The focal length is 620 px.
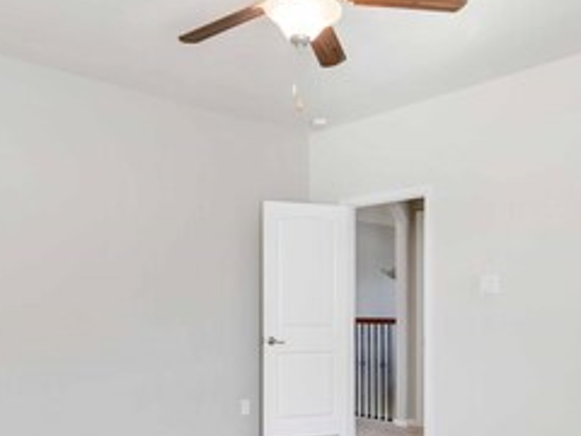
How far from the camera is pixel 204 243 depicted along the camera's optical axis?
15.3 ft

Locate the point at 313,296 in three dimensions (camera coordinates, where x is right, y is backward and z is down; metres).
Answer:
(0.17, -4.93, 0.66)

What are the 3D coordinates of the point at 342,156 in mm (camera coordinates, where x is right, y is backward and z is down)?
(410, -5315, -465)

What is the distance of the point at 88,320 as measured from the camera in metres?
3.91

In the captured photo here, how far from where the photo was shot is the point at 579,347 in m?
3.79

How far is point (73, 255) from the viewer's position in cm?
390

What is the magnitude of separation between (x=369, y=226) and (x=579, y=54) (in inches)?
205

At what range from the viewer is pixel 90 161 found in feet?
13.4

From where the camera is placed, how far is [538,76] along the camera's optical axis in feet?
13.8

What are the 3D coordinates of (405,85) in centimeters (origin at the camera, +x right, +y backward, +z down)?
(76, -442, -85)

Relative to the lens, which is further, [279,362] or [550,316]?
[279,362]

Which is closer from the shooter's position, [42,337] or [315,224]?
[42,337]

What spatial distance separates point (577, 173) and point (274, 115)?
221 cm

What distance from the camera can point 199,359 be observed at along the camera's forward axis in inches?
176

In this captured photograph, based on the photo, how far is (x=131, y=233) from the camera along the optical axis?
4221mm

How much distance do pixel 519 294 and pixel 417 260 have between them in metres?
2.18

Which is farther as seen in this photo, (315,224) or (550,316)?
(315,224)

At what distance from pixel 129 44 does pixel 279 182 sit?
78.2 inches

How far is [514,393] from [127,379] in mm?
2587

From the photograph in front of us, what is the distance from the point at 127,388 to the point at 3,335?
2.99 feet

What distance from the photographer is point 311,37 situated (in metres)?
2.51
